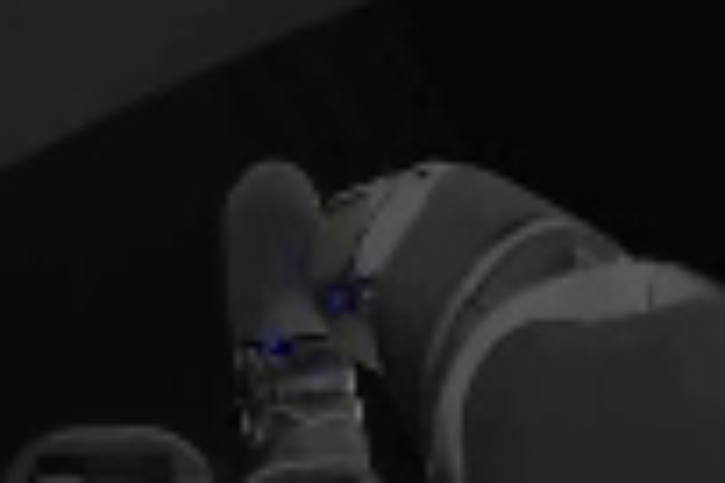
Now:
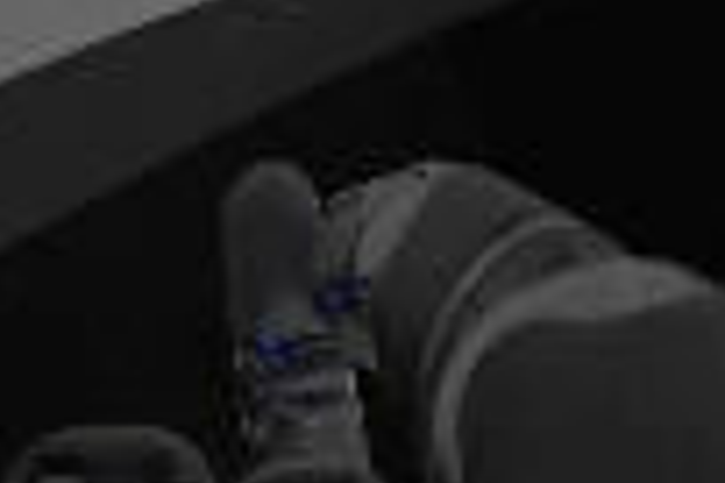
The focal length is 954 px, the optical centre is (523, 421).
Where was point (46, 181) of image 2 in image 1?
out of view
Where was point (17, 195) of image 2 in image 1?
out of view
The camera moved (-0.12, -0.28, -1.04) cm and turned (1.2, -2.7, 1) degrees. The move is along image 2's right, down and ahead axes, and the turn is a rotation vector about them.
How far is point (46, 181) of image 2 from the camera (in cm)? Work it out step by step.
In image 1: out of view, so can't triangulate
Estimated depth ≈ 32.4 cm
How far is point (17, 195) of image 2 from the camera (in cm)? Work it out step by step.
In image 1: out of view, so can't triangulate
Estimated depth ≈ 31.6 cm
